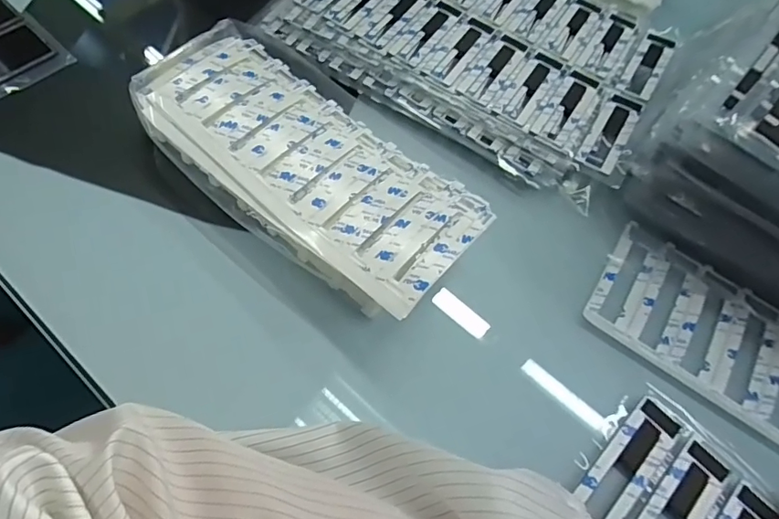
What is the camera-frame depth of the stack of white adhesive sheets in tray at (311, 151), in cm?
35.4
